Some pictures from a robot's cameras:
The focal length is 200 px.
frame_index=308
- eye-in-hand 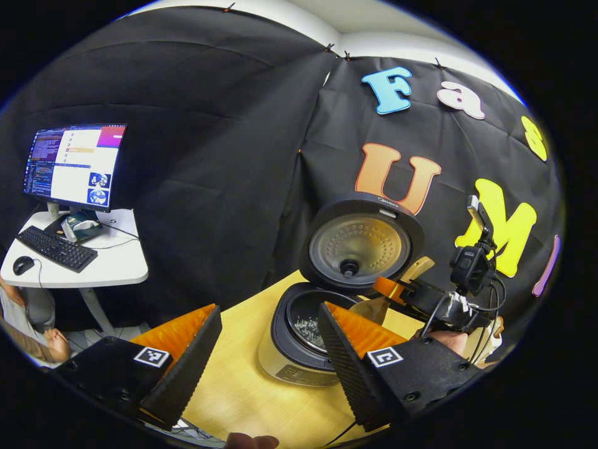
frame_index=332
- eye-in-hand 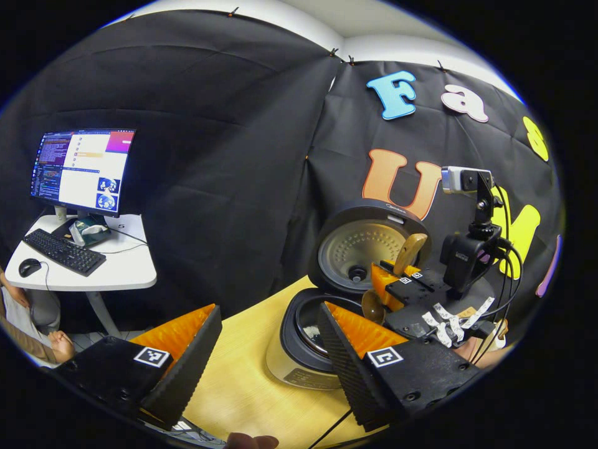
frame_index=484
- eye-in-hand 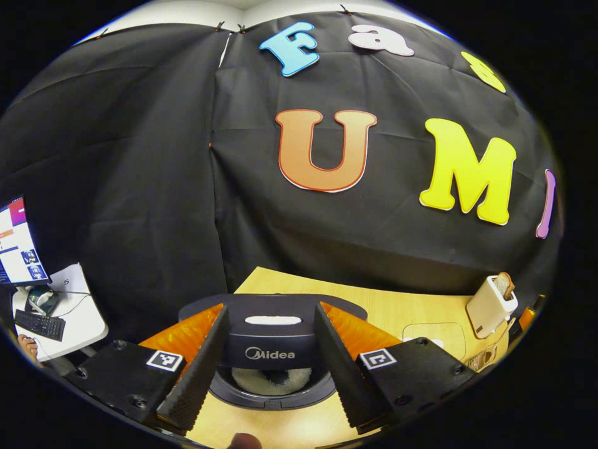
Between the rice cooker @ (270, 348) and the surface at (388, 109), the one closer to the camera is the rice cooker @ (270, 348).
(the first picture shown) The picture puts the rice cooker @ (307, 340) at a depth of 9.6 in.
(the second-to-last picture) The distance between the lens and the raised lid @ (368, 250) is 13.2 in.
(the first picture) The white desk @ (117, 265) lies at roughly 12.1 in from the camera.
